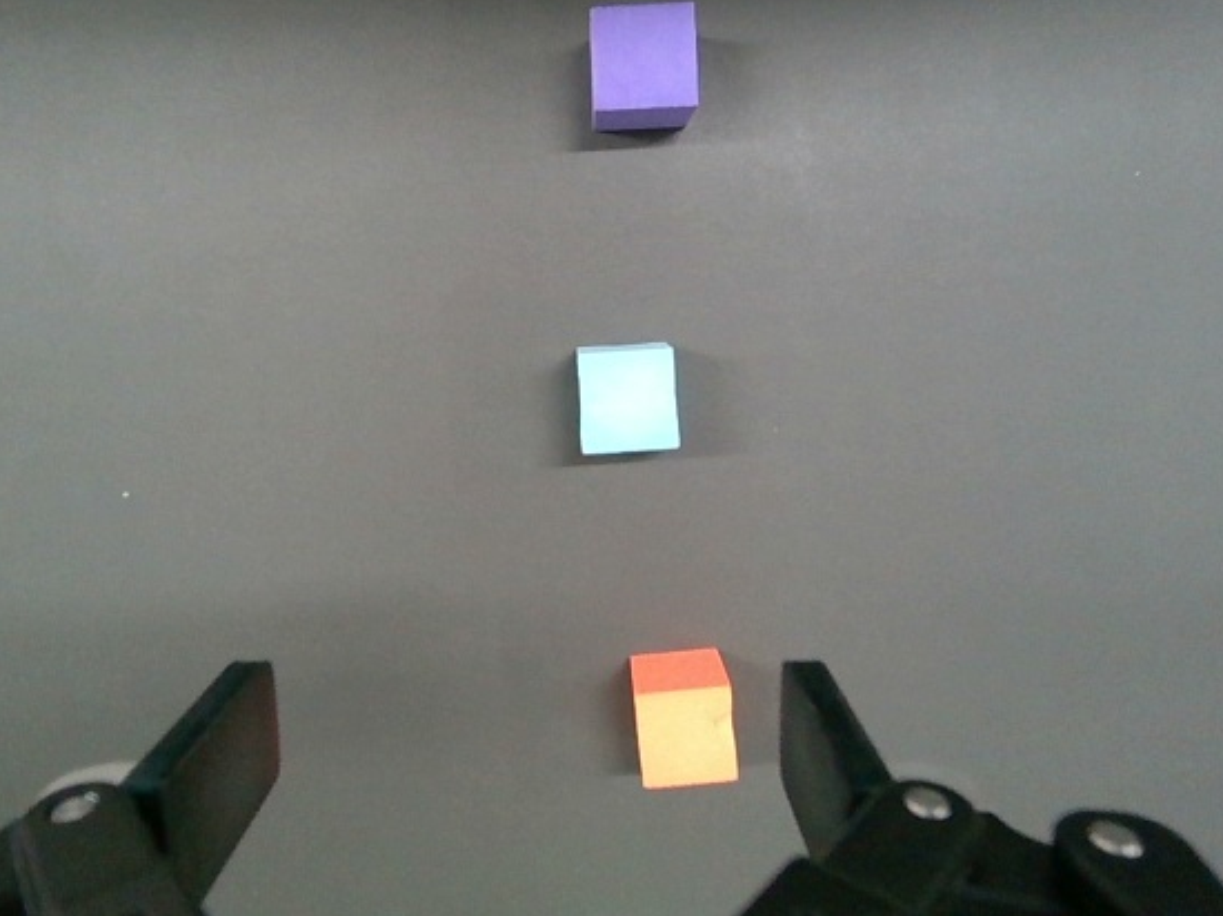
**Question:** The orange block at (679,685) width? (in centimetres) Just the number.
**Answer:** 5.8

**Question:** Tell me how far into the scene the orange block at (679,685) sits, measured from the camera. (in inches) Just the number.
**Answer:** 21.4

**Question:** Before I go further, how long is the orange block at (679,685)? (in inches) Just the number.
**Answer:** 3.2

